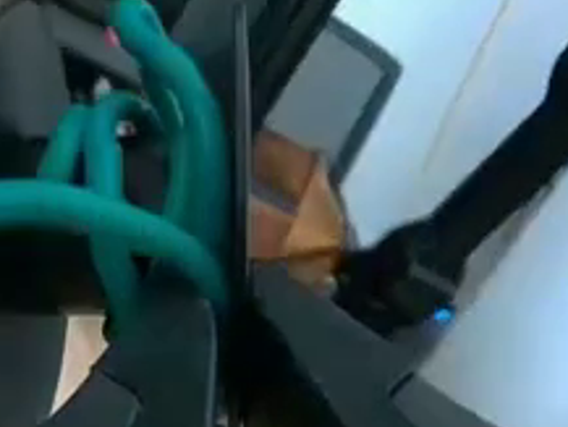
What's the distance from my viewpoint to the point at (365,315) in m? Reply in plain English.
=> The range from the camera to the point at (365,315) is 0.83 metres.
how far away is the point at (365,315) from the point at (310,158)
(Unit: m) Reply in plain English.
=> The actual distance between the point at (310,158) and the point at (365,315) is close to 0.94 metres.
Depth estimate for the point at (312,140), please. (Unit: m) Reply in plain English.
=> From the viewpoint of this photo, the point at (312,140) is 1.81 metres away.
